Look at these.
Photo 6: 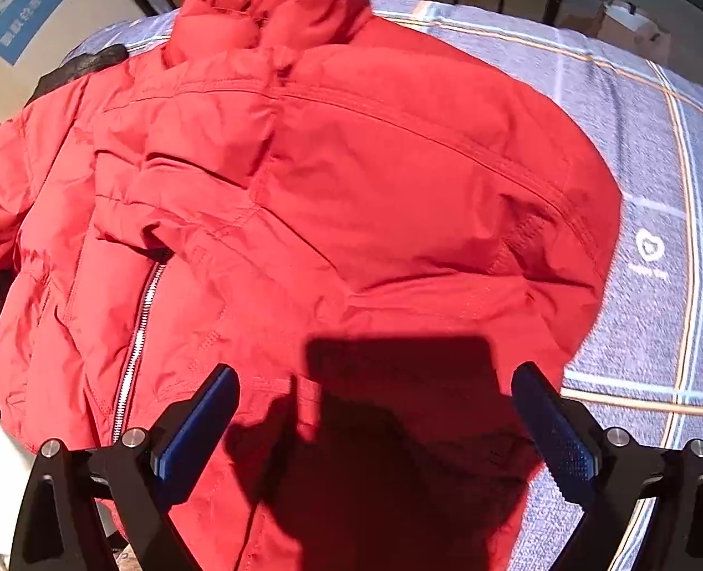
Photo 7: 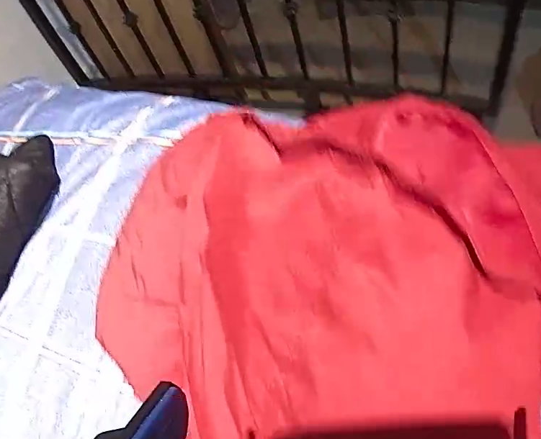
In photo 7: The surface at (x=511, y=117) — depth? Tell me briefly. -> It's roughly 105.2cm from the lens.
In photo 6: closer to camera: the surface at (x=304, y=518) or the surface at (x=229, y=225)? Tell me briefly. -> Going with the surface at (x=304, y=518).
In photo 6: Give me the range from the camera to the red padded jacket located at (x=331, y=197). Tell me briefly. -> Roughly 18.4cm.
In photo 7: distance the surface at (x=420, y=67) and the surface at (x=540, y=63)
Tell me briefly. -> The distance is about 39.0cm.
